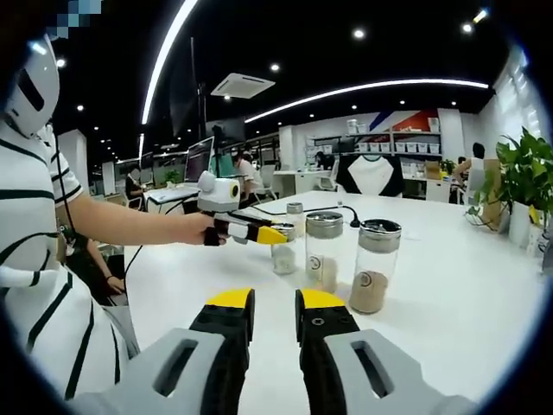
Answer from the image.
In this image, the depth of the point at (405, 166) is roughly 231.6 centimeters.
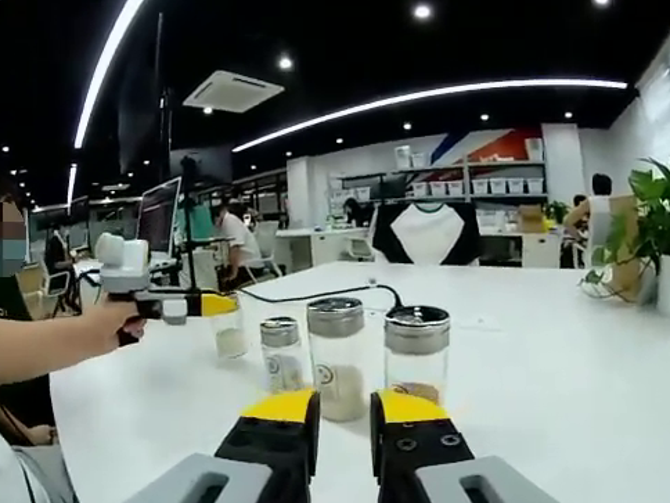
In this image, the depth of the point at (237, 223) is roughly 251.0 centimeters.
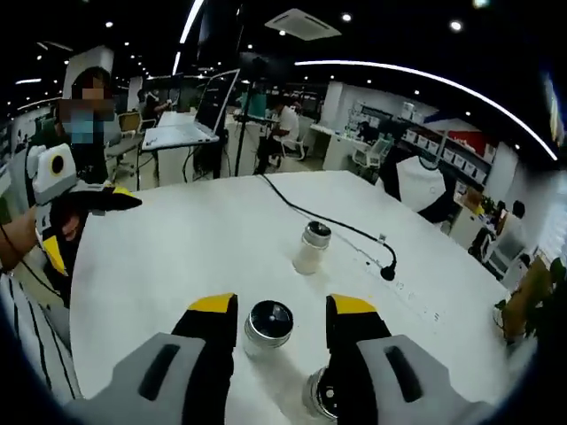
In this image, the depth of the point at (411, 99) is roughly 342.2 centimeters.
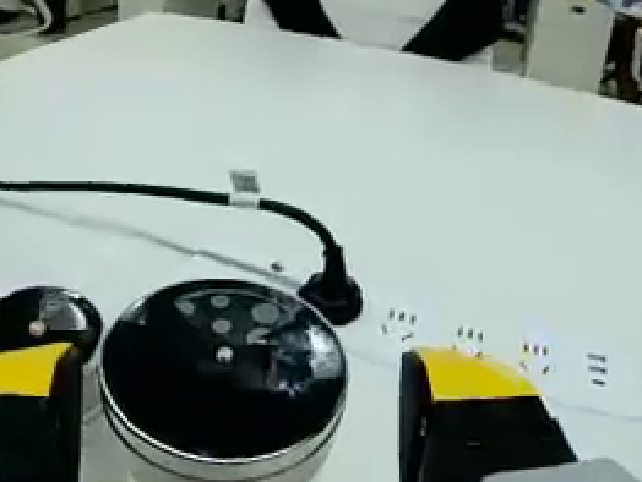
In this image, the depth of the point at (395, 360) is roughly 27.1 centimeters.
